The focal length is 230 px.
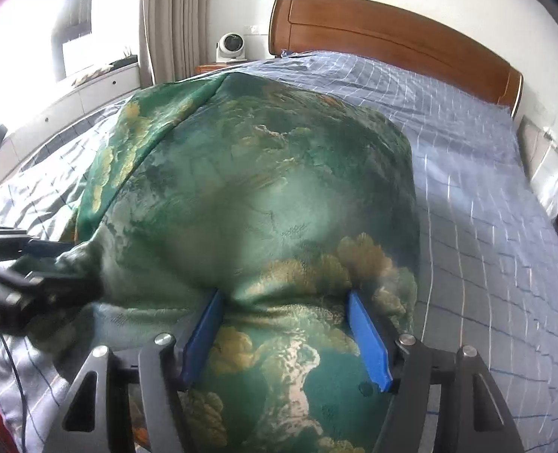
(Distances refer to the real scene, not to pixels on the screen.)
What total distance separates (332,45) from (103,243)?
1.659 m

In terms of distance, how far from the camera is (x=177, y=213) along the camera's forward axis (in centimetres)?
11.5

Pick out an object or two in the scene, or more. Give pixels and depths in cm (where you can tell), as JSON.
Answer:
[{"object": "white fan", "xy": [231, 48], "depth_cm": 140.4}, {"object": "wooden headboard", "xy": [391, 41]}]

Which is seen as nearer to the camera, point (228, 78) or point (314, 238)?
point (314, 238)

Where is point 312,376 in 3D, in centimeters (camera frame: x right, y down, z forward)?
(1.4, 6.1, 7.9)

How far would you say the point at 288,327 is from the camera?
0.316ft

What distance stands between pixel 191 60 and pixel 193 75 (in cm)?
15.2

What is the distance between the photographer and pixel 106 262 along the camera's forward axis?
104 millimetres

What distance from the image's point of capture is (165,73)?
4.576ft

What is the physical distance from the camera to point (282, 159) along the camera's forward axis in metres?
0.128

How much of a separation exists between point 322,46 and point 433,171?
4.496 feet

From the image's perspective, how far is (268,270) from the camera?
10.7cm

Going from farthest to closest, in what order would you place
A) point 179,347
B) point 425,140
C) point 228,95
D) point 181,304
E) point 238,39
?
point 238,39, point 425,140, point 228,95, point 181,304, point 179,347

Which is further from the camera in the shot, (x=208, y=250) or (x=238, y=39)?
(x=238, y=39)

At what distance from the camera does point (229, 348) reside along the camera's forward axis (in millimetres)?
91

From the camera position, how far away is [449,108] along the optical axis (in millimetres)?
844

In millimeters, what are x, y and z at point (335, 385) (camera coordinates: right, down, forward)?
(23, 65, 75)

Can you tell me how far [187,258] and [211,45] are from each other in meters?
2.254
